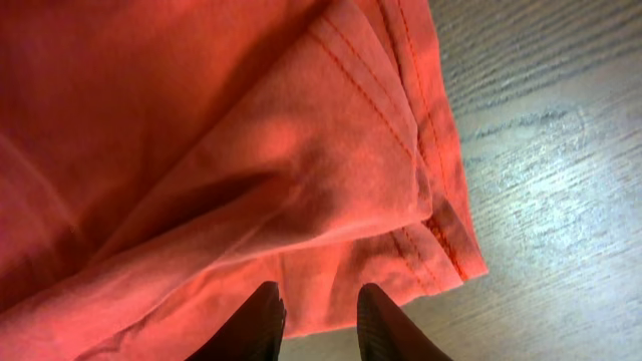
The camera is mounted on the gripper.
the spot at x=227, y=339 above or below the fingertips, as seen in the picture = Below.
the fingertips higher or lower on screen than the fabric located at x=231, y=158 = Lower.
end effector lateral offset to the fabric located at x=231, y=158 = Left: 33 mm.
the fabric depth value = 122 mm.
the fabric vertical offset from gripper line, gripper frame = Up: 27 mm.
